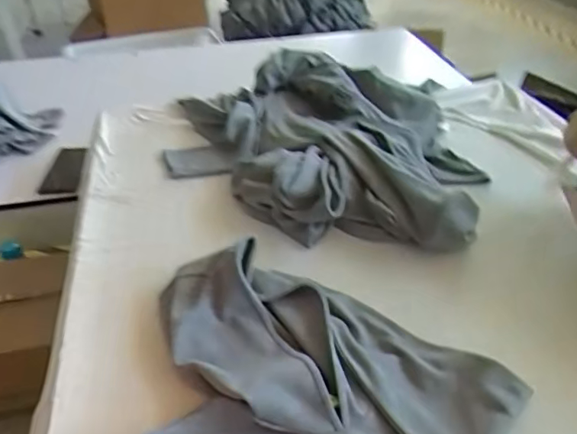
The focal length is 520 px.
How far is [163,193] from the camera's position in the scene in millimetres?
821

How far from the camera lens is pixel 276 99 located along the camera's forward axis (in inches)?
40.21

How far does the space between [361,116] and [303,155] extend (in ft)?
0.598

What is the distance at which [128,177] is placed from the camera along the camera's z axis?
850mm

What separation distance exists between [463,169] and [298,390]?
0.535 meters

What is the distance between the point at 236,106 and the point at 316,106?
0.496 feet

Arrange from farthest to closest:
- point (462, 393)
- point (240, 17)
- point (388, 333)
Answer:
point (240, 17) → point (388, 333) → point (462, 393)

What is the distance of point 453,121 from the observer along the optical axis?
107.3cm

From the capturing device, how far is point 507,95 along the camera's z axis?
111.3 cm

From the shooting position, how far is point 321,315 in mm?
589

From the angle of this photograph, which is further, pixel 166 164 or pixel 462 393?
pixel 166 164

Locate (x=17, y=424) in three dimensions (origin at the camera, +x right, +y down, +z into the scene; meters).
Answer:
(-0.672, 0.515, 1.281)

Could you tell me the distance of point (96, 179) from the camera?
0.839 m

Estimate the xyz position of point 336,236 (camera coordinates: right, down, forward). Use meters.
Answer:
(0.072, 0.029, 0.764)

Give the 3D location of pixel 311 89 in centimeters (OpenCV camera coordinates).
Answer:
(4.4, -24.7, 100.3)

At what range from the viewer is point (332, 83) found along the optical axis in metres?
0.985

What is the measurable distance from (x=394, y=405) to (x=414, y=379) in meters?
0.039

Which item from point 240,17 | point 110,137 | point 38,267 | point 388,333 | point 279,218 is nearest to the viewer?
point 388,333

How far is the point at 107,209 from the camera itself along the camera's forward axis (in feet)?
2.561

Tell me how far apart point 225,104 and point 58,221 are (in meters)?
0.876

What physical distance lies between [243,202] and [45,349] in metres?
0.810

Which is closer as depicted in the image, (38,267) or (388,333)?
(388,333)

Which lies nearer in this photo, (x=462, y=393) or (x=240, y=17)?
(x=462, y=393)
